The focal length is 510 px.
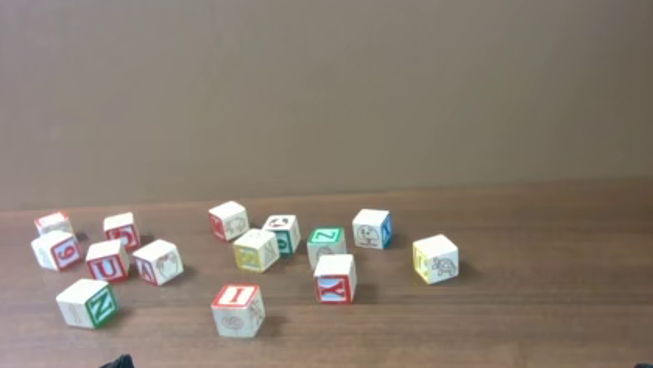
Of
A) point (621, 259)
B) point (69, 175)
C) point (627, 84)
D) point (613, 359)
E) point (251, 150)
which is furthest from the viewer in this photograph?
point (69, 175)

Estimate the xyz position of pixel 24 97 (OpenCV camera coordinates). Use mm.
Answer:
(-369, -106, 665)

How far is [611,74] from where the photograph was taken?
21.31 inches

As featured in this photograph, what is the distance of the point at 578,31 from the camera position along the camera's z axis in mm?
530

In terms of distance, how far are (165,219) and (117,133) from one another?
12.7 centimetres

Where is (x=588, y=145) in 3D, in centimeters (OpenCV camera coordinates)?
(31.5, -4.6, 57.8)

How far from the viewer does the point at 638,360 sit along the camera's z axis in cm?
31.9

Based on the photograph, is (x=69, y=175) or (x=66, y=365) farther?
(x=69, y=175)

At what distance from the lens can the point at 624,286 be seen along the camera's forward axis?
39.3cm

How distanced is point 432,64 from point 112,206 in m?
0.456

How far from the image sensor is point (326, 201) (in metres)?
0.629

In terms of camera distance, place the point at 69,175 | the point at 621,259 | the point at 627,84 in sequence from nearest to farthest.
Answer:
the point at 621,259 < the point at 627,84 < the point at 69,175

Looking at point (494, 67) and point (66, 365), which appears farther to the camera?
point (494, 67)

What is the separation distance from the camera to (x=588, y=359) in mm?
328

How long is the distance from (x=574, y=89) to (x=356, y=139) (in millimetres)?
260

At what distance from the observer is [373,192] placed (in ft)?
2.085

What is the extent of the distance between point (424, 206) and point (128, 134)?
381mm

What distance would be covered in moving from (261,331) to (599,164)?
44.5 centimetres

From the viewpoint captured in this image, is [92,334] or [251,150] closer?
[92,334]

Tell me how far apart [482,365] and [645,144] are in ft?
1.294

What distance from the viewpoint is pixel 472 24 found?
546 mm

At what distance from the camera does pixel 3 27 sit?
633mm

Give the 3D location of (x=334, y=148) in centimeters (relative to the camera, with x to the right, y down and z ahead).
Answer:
(1.2, -4.3, 63.1)
